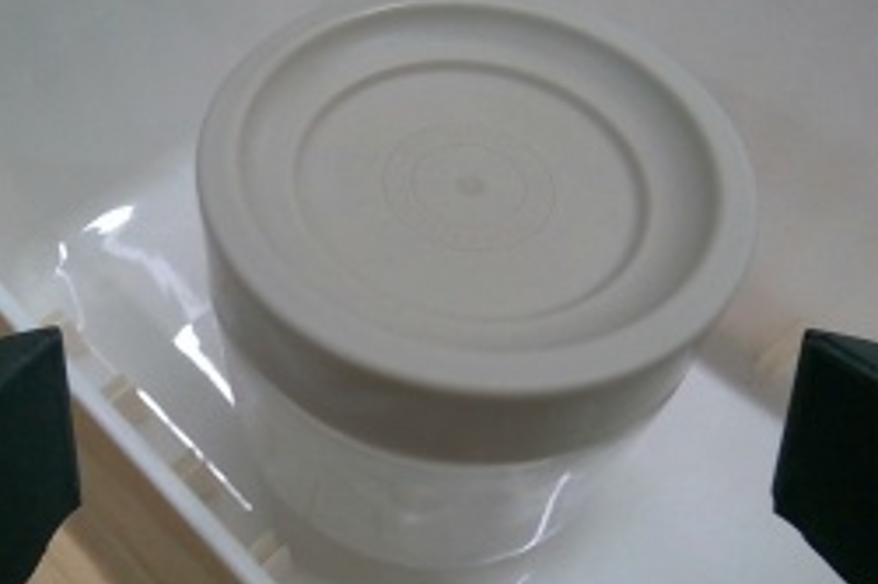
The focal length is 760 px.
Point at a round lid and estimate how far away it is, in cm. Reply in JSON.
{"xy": [477, 183], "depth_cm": 11.5}
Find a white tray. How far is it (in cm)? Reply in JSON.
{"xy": [85, 5], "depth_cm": 17.8}
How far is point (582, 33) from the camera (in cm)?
12.7
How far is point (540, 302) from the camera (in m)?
0.102
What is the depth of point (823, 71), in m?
0.150
